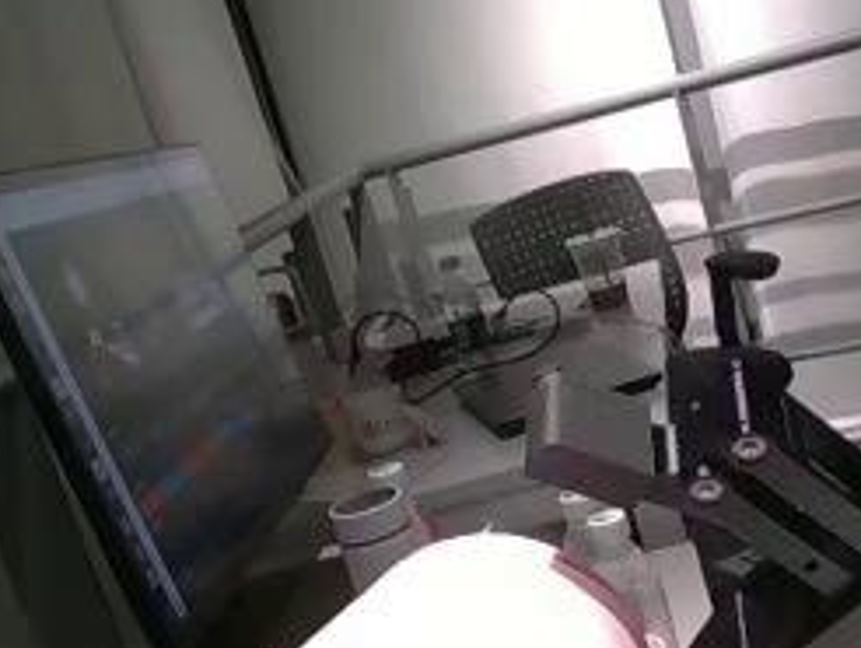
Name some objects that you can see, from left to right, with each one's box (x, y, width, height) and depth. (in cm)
- white cylindrical container: [329, 483, 101, 112], 115.1 cm
- clear plastic bottle: [343, 312, 73, 147], 178.0 cm
- clear plastic bottle: [434, 256, 56, 94], 249.9 cm
- black mesh chair: [469, 168, 221, 172], 299.0 cm

